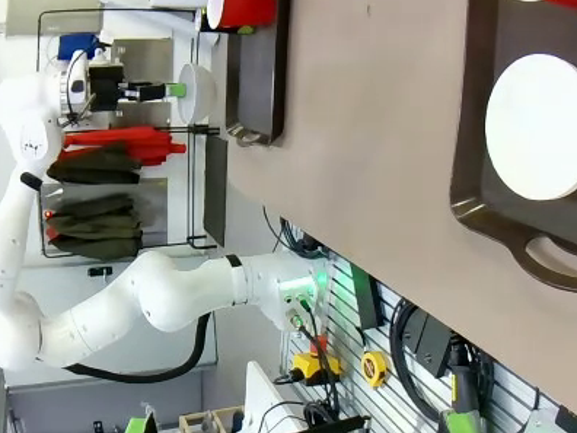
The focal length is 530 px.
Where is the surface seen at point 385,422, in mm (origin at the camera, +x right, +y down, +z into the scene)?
(187, 390, 945)

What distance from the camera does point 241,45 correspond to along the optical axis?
3.542ft

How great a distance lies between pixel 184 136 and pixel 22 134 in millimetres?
3417

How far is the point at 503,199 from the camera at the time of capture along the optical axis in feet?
1.583

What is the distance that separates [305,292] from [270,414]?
1.215 feet

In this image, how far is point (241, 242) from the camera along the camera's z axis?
12.149 ft

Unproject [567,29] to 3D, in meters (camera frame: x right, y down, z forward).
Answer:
(0.235, -0.166, 0.391)

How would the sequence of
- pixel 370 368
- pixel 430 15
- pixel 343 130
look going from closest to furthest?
pixel 430 15, pixel 343 130, pixel 370 368

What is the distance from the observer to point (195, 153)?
427.6 cm

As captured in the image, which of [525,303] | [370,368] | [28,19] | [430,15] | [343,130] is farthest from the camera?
[28,19]

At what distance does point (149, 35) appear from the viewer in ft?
12.997

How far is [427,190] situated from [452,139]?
7.2cm

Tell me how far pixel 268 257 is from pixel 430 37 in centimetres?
70.7

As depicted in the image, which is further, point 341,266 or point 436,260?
point 341,266

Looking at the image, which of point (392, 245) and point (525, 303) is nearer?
point (525, 303)

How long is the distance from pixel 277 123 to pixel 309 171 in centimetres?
13.4

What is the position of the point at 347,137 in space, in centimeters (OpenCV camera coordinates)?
(8.4, -11.4, 75.3)

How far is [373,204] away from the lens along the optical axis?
0.701m

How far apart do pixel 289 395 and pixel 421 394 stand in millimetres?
521

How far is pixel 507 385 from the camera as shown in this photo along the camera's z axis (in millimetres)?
662

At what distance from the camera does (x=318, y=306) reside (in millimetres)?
1156

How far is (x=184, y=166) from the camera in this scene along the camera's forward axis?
4.290m

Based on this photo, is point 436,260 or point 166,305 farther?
point 166,305
